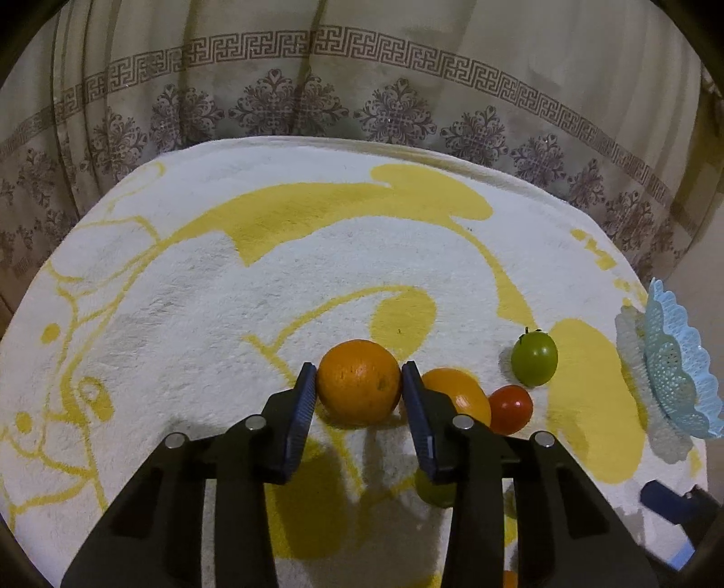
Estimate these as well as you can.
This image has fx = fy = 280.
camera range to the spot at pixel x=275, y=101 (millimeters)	348
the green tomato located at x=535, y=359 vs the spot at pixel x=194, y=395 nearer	spot at pixel x=194, y=395
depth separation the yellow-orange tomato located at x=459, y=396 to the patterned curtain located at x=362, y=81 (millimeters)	210
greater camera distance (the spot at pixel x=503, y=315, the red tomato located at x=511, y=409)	spot at pixel x=503, y=315
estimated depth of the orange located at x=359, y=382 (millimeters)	107
